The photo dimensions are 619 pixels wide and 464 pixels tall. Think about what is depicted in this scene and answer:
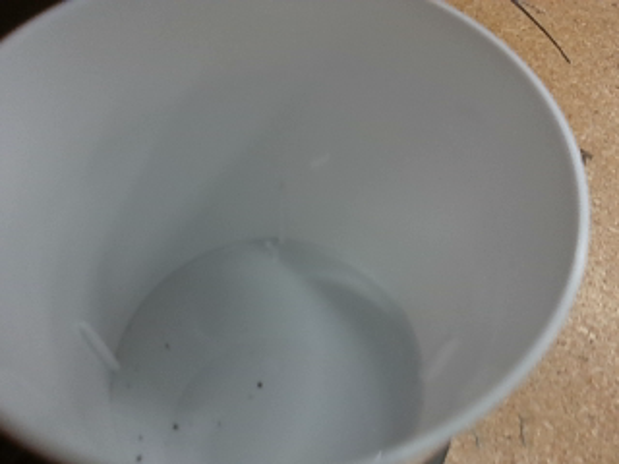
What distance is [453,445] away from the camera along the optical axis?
6.26 inches

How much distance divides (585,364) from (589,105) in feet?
0.36

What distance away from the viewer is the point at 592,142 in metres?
0.22

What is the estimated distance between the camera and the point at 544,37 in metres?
0.25

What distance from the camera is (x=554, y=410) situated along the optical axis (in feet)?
0.54

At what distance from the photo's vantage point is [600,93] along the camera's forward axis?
0.775ft

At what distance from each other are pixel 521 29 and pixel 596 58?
0.03 metres

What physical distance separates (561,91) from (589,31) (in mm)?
42

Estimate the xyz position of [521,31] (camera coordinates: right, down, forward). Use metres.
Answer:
(0.086, -0.085, 0.254)

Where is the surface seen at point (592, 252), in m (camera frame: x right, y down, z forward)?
(0.089, 0.007, 0.195)

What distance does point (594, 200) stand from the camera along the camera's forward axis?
0.678ft

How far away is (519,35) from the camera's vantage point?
0.25 metres

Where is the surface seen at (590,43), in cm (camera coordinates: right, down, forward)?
(11.5, -8.0, 25.3)

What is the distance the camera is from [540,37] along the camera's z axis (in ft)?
0.83

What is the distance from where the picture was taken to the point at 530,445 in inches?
6.29
